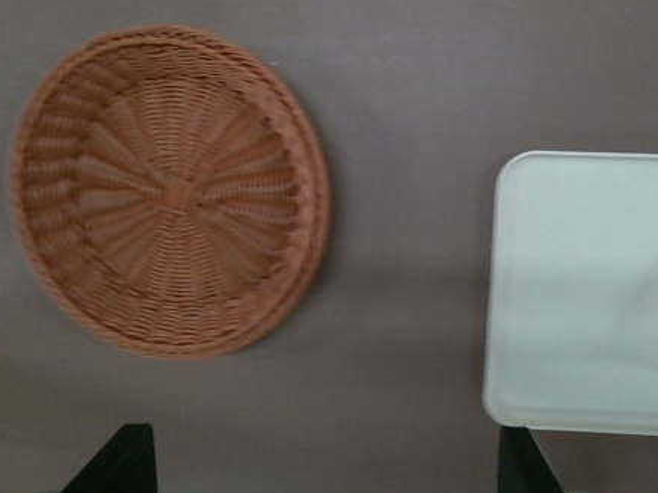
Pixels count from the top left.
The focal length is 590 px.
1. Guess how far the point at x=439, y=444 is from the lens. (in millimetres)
578
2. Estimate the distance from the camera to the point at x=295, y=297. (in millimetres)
519
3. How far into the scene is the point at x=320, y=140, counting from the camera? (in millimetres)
546
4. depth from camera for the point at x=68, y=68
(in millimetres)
513
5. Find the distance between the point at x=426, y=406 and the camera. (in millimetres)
574
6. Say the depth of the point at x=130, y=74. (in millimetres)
540
